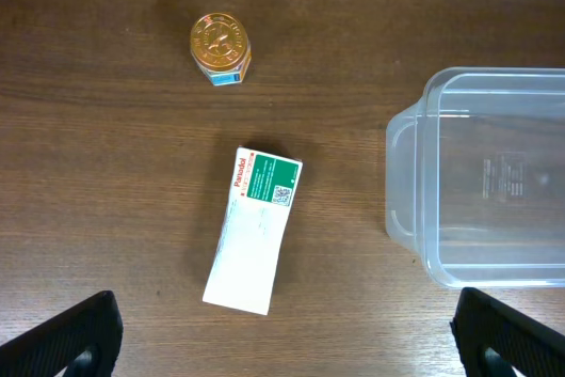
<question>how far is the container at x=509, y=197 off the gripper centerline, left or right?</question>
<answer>Right 197 millimeters</answer>
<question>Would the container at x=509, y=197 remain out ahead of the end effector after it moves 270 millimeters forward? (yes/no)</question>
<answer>No</answer>
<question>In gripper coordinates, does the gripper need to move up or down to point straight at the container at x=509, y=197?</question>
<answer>Down</answer>
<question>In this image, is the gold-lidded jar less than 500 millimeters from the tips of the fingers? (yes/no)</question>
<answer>Yes</answer>
